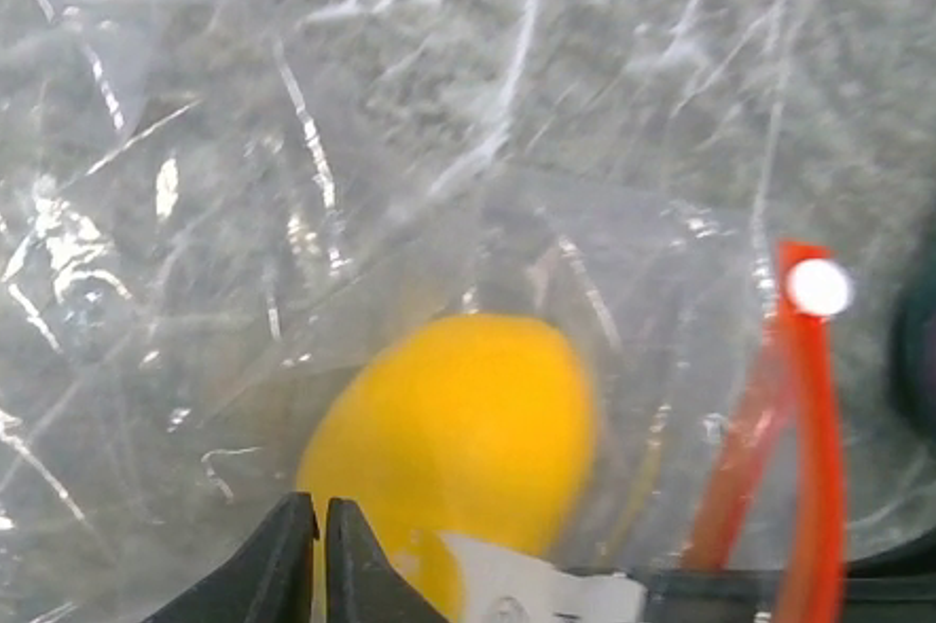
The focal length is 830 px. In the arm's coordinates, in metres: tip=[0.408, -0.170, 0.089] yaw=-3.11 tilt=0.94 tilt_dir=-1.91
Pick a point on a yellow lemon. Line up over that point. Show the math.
Yellow lemon: pixel (462, 433)
Spot straight below the gripper: (205, 475)
Error right in the picture ≈ 0.047 m
Error up in the picture ≈ 0.014 m
Picture right, in the arm's axes = (cos(yaw), sin(yaw)) = (cos(-3.11), sin(-3.11)) = (-1.000, -0.032)
Picture up, in the arm's axes = (-sin(yaw), cos(yaw)) = (0.032, -1.000)
Move = error right × picture right + error up × picture up = 0.047 × (-1.000, -0.032) + 0.014 × (0.032, -1.000) = (-0.047, -0.016) m
Target = tip + move = (0.408, -0.170) + (-0.047, -0.016) = (0.361, -0.186) m
Distance to move = √((-0.047)² + (-0.016)²) = 0.050 m
Already lined up (within 0.02 m)? 0.050 ≥ 0.02, so no
